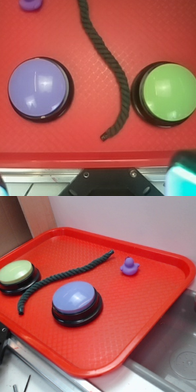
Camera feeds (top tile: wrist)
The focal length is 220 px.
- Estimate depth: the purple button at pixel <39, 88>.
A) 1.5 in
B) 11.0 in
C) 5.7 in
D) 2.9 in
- B
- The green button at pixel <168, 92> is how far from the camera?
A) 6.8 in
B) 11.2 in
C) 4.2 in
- B
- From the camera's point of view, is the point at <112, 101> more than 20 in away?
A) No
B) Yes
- A
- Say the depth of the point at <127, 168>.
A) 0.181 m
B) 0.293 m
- B
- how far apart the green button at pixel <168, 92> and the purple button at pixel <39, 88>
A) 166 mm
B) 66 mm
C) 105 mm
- A
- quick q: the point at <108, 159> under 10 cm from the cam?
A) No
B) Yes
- A
